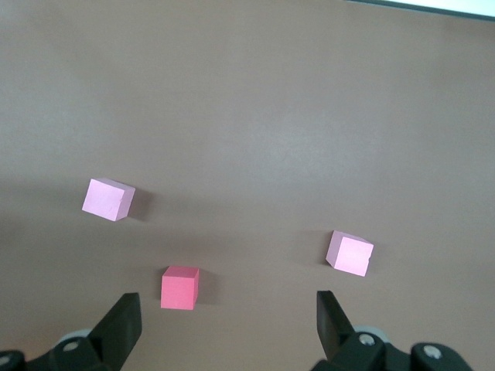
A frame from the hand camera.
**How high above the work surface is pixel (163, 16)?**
0.000 m.

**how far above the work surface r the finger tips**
0.431 m.

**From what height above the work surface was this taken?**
0.592 m.

